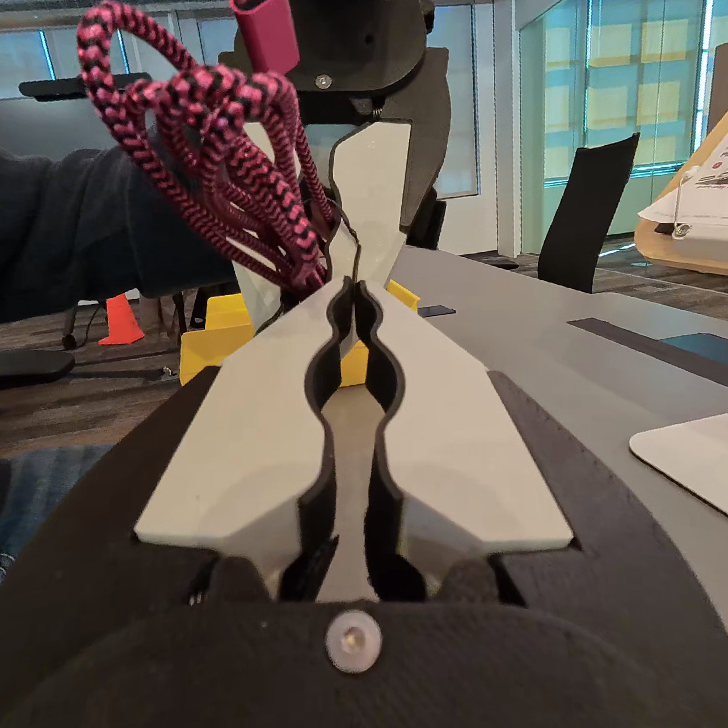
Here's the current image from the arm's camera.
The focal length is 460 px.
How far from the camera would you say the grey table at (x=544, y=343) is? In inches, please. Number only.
25.8
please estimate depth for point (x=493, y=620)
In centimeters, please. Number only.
5.5
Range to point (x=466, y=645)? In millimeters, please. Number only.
52
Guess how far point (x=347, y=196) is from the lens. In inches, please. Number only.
6.2
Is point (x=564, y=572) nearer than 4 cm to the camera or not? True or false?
False.
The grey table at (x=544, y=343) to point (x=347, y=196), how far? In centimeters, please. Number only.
56.4
